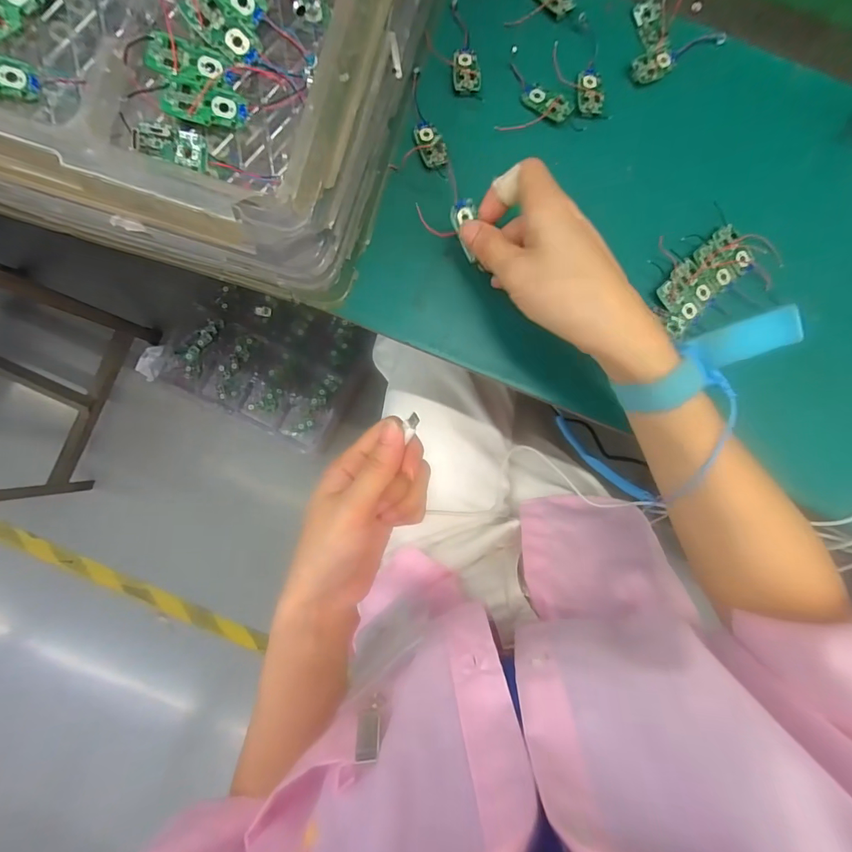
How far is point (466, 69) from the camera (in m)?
0.318
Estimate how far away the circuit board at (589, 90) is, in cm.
31.9
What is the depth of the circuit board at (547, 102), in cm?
31.8
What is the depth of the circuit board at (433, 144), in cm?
31.8
